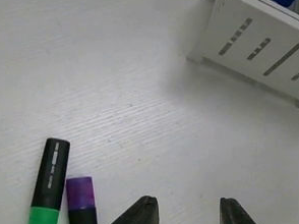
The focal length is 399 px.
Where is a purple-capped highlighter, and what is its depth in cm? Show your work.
Position in the image: (82, 206)
Opposite edges: (68, 212), (96, 209)
Span in pixels = √((96 - 68)² + (212 - 209)²) = 28 px
True span ≈ 2.6 cm
Distance from the camera = focal length × true span / span in pixels = 399 × 2.6 / 28 = 37.1 cm
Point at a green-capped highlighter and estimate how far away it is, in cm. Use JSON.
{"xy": [45, 189], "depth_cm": 38.8}
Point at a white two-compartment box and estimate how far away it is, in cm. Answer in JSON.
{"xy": [271, 44], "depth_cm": 43.8}
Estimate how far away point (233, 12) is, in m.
0.405
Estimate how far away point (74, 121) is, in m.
0.429
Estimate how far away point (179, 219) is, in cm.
44.6
